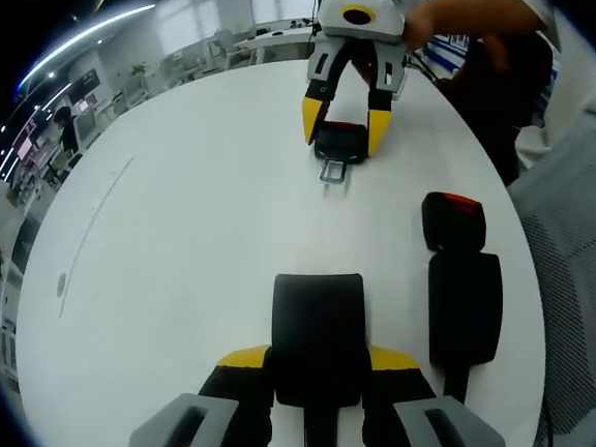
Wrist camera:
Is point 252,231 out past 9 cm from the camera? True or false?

true

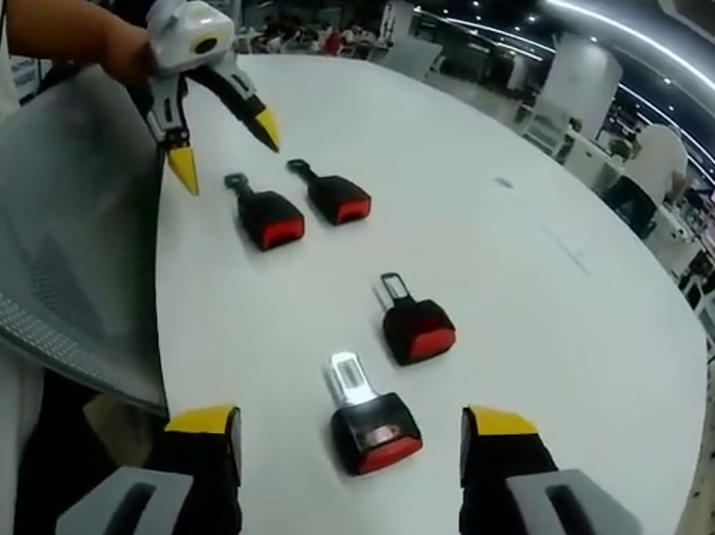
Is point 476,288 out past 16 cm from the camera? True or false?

true

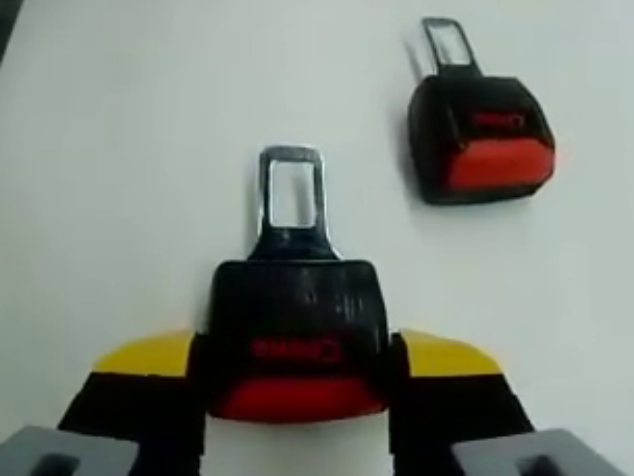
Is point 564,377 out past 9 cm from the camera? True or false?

true

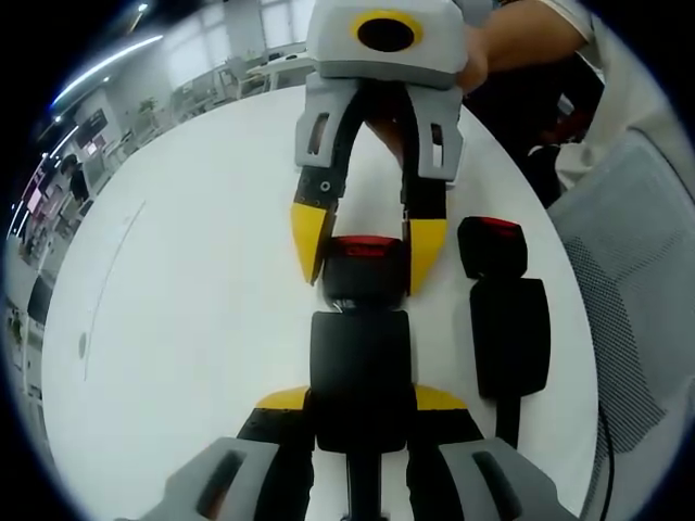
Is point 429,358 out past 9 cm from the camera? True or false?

true

